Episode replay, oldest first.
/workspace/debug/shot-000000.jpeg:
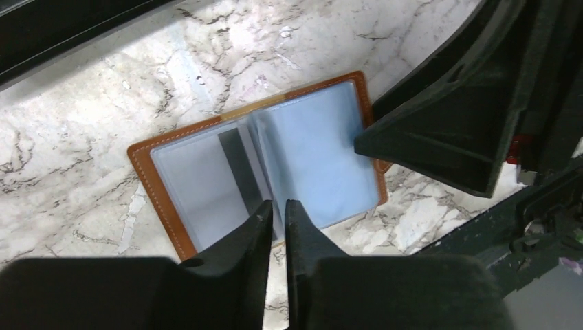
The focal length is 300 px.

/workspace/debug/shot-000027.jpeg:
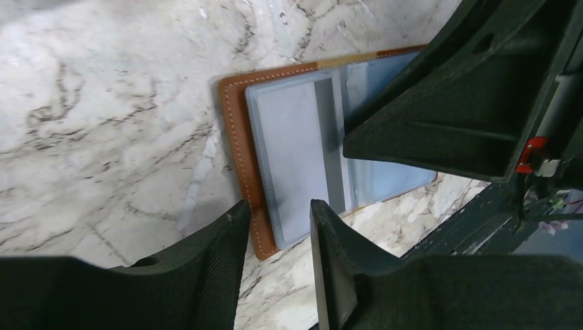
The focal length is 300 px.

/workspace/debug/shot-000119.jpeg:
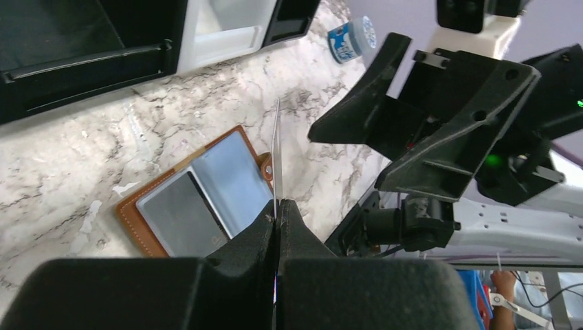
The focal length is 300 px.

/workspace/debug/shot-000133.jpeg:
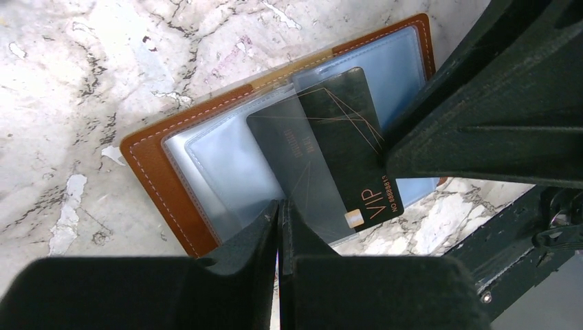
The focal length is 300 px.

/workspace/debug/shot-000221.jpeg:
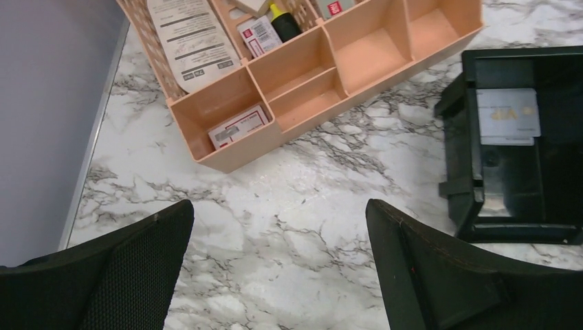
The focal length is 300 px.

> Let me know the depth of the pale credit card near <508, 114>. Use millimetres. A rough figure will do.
It's 326 millimeters away.
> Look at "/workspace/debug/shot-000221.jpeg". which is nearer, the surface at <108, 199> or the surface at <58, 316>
It looks like the surface at <58, 316> is nearer.
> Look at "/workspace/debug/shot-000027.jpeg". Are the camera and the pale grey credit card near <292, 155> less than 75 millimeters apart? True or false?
false
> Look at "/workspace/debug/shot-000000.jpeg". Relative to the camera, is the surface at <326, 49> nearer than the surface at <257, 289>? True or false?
false
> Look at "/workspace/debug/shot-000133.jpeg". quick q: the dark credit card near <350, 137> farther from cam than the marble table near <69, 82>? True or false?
true
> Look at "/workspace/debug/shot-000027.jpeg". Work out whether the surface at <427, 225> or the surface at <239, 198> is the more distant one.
The surface at <427, 225> lies farther out.
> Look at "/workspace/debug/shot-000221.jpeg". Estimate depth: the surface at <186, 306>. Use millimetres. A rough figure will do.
Looks like 338 millimeters.
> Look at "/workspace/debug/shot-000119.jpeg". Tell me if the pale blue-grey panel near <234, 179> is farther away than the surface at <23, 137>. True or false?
true
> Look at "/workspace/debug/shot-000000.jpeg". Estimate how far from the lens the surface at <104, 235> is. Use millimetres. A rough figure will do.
Somewhere near 184 millimeters.
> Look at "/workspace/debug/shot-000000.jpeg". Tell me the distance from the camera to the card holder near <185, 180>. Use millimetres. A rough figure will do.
Roughly 191 millimeters.
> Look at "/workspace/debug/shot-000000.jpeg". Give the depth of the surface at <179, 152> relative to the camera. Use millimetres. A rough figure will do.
Depth: 185 millimeters.
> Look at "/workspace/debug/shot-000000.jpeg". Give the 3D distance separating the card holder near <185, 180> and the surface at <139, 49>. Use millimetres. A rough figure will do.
Estimated: 80 millimeters.
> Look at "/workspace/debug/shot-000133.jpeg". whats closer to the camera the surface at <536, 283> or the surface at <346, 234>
Closer: the surface at <346, 234>
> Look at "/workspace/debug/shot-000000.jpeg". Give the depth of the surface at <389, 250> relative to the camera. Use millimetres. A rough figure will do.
Close to 264 millimeters.
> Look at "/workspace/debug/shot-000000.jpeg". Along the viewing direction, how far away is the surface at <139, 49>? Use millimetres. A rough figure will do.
The camera is 164 millimeters from the surface at <139, 49>.
